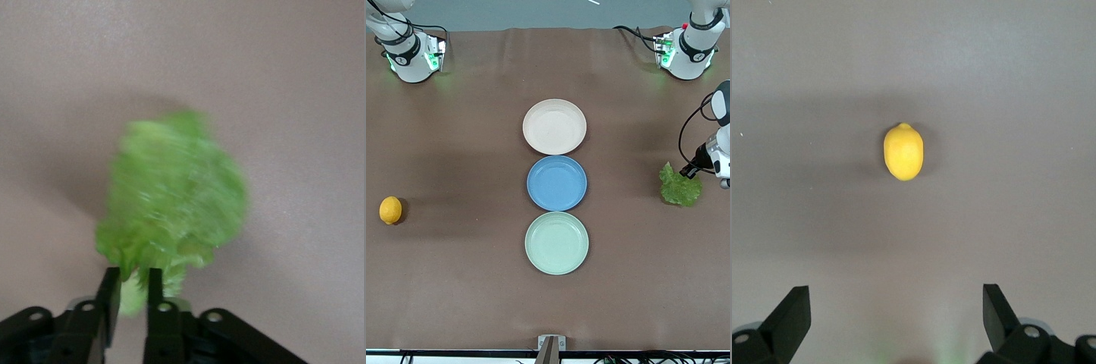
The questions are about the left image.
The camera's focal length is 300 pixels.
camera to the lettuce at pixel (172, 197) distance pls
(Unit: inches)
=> That's 6.9 in.
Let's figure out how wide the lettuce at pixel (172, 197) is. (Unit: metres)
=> It measures about 0.106 m.
